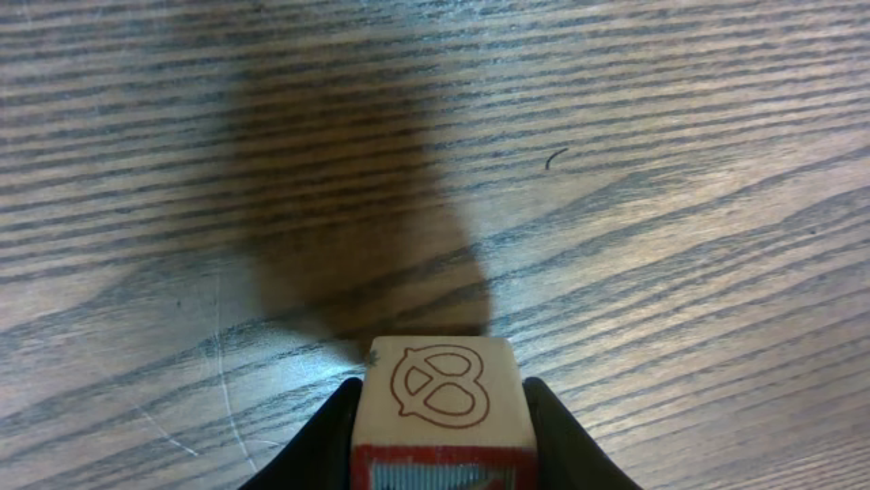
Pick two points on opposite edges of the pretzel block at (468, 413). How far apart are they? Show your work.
True size ≈ 2.9 cm
Edge pixels: (358, 413), (528, 413)
Size in the image = 528 - 358 = 170 px
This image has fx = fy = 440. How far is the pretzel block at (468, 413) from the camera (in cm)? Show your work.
Distance from the camera = focal length * true size / size in the image = 440 * 2.9 / 170 = 7.5 cm
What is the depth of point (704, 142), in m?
0.099
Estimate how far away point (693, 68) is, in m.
0.092
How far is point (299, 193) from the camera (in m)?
0.087
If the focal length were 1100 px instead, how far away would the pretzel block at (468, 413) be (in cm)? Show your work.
Distance from the camera = focal length * true size / size in the image = 1100 * 2.9 / 170 = 18.8 cm
